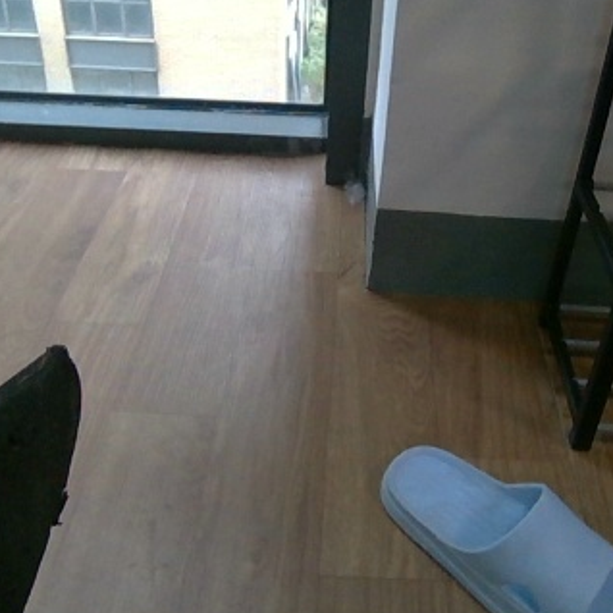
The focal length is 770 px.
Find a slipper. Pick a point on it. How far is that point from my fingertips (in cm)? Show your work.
Where the fingertips would meet: at (383, 373), depth: about 10.2 cm
Slipper: at (519, 550), depth: about 58.2 cm
Forward = object depth - fingertip depth = 58.2 - 10.2 = 48.0 cm
Right of the fingertips: about 14.6 cm
Down from the fingertips: about 23.6 cm
Total distance = sqrt(forward^2 + right^2 + down^2) = sqrt(48.0^2 + 14.6^2 + 23.6^2) = 55.4 cm
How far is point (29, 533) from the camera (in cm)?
8.6
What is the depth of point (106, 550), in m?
0.636
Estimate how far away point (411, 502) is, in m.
0.637
